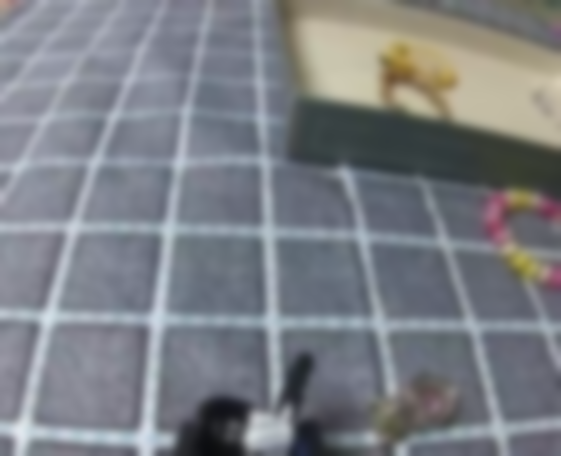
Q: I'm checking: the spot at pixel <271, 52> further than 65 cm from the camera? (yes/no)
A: no
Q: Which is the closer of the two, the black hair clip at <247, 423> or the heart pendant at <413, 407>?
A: black hair clip
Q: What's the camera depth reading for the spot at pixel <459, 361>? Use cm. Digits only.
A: 16.1
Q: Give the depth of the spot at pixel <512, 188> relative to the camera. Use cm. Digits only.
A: 24.3
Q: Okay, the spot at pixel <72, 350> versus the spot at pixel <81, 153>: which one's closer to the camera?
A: spot at pixel <72, 350>
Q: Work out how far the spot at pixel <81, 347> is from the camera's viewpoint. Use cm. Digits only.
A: 14.4
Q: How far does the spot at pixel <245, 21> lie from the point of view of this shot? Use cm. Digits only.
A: 36.1
